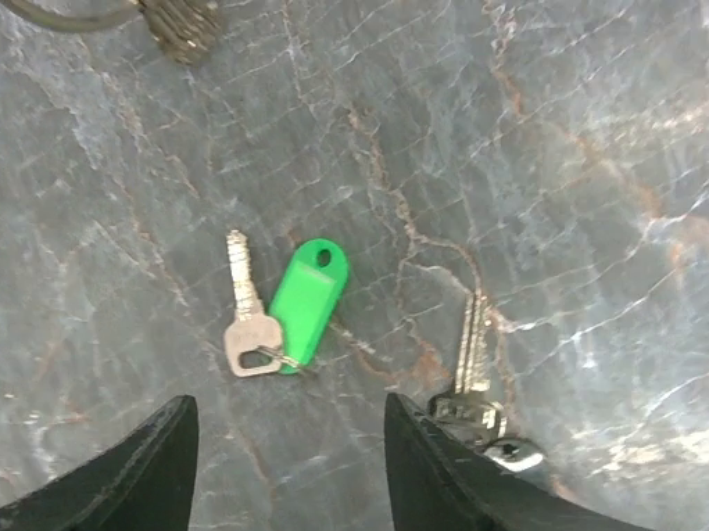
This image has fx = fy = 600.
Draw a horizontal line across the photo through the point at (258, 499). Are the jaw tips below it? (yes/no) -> no
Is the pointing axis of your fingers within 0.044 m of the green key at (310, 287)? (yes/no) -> yes
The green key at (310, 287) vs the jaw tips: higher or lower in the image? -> higher
